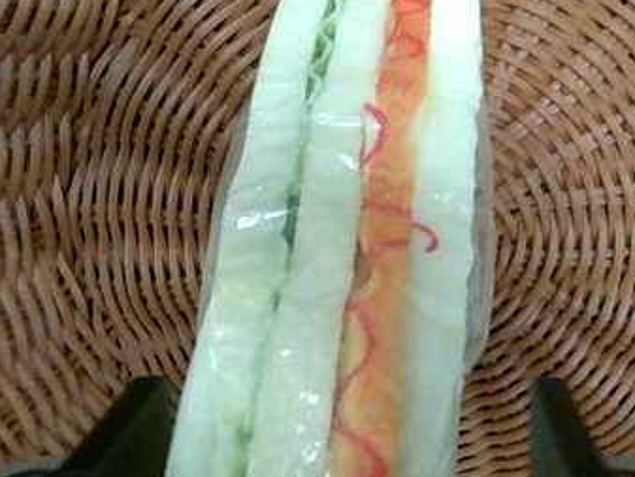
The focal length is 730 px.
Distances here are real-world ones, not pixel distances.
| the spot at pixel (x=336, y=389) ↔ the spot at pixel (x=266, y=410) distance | 12 millimeters |
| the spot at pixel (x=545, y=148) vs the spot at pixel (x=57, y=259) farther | The spot at pixel (x=57, y=259) |
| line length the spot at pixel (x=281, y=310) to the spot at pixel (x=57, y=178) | 127 millimeters |
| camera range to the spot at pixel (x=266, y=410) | 126 millimeters |
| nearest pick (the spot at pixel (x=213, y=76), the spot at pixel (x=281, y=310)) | The spot at pixel (x=281, y=310) |
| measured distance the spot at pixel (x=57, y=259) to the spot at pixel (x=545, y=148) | 153 millimeters |
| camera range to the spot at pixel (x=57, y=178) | 232 millimeters |
